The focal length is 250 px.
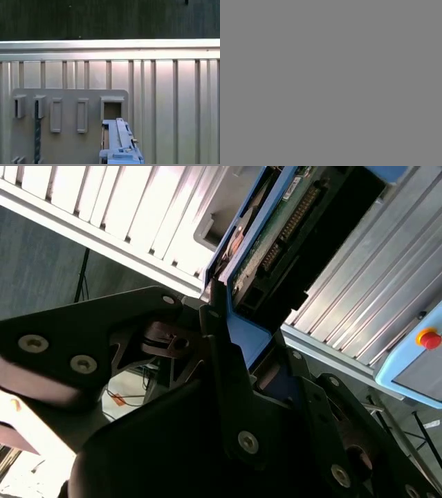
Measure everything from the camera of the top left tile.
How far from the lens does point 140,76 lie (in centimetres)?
45.2

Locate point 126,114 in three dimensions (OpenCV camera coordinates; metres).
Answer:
(0.028, 0.058, 0.443)

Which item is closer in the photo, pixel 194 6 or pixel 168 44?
pixel 168 44

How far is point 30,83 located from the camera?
0.450m

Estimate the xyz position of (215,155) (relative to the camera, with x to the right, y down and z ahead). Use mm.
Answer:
(189, 132, 456)

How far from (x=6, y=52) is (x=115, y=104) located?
0.219 m

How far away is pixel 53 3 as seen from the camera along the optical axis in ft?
4.102

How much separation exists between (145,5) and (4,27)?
72.2 cm

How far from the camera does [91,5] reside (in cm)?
125.1

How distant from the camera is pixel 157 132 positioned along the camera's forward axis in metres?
0.455

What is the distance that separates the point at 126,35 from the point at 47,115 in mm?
888

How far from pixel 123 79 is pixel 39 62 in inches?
6.02

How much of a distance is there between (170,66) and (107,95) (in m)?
0.124

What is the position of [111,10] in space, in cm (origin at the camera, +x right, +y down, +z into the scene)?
(0.8, -36.0, 125.3)

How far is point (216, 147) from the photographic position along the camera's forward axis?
45.6cm

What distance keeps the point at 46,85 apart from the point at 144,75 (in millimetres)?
176

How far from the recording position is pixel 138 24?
125.7cm

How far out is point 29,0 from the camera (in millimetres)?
1250

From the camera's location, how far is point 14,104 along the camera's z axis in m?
0.423

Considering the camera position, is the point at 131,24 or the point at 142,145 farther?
the point at 131,24
